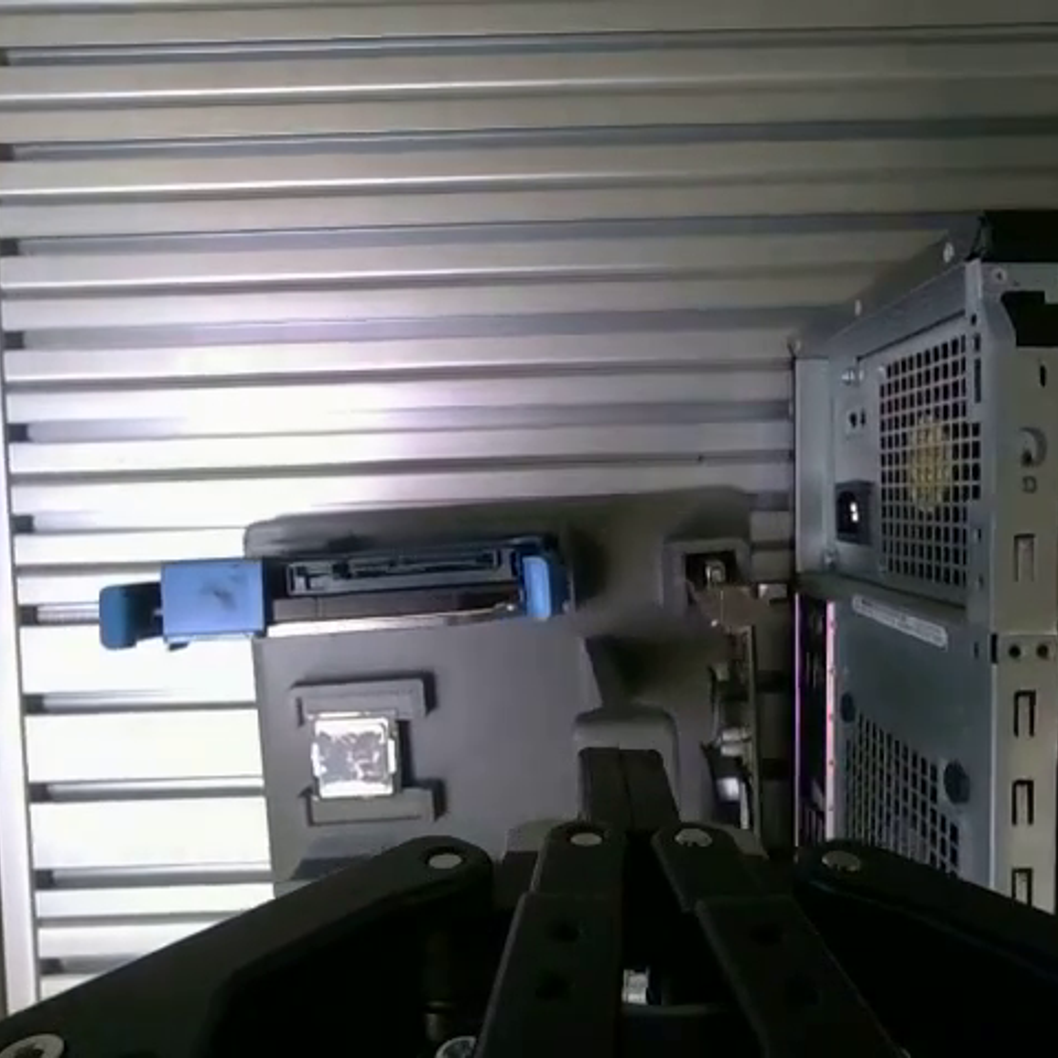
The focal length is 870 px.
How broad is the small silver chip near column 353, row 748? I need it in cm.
3.6 cm.
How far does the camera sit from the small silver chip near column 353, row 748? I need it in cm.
36.3 cm.
